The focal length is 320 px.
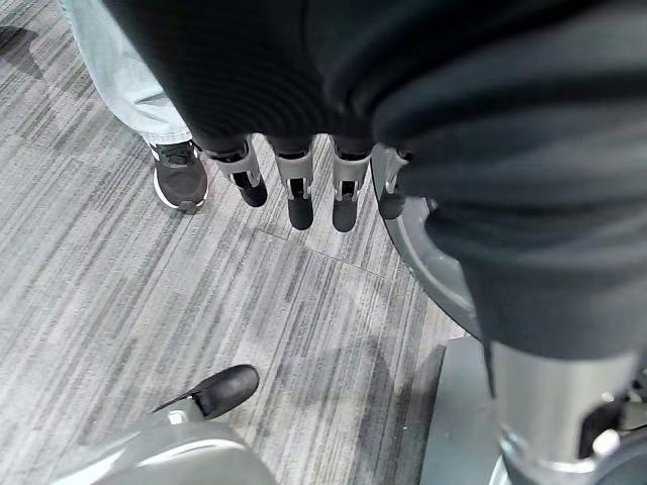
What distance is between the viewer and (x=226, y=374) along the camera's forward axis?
529 mm

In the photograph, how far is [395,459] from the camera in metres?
0.564

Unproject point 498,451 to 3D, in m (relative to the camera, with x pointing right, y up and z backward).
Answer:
(0.219, -0.246, -0.412)

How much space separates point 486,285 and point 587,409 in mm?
35

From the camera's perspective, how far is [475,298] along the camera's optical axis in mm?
68

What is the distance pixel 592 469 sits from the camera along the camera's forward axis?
0.249 ft

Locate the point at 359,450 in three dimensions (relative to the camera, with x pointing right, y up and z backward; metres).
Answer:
(0.050, -0.329, -0.554)

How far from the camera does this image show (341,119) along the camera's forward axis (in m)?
0.069

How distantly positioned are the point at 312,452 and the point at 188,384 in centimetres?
23.7

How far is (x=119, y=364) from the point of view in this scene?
0.502 metres

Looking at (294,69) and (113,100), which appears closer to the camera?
(294,69)

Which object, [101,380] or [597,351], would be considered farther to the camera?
[101,380]

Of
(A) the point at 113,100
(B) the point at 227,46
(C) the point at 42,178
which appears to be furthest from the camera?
(C) the point at 42,178

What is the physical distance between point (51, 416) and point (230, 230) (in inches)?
15.44

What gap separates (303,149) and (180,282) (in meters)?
0.518

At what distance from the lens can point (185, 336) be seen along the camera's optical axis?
0.538 metres

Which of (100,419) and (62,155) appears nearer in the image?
(100,419)

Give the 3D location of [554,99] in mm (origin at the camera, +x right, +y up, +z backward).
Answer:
(28, 20, -39)

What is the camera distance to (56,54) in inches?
24.28

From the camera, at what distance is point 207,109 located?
0.070 m

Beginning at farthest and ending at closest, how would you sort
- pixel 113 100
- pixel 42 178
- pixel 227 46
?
pixel 42 178
pixel 113 100
pixel 227 46

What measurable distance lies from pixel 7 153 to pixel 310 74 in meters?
0.762
